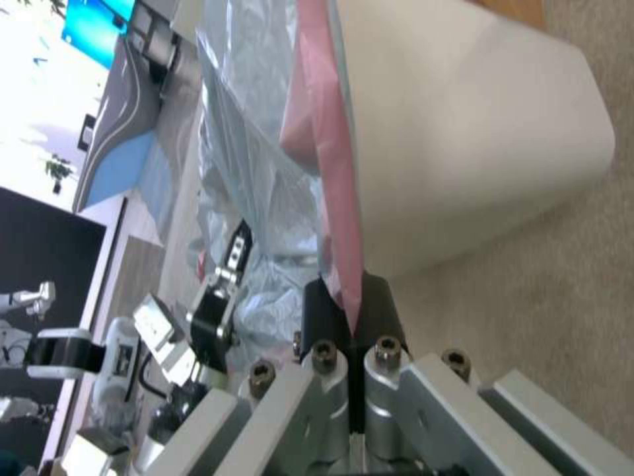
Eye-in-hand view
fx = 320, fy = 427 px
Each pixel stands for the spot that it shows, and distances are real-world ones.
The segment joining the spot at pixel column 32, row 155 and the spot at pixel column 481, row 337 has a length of 632 cm.
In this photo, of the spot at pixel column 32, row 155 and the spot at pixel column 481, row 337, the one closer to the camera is the spot at pixel column 481, row 337.
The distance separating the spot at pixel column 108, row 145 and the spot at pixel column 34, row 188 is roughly 118 cm.
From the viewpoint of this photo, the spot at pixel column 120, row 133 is 506 cm away.
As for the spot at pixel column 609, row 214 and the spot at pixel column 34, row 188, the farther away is the spot at pixel column 34, row 188.
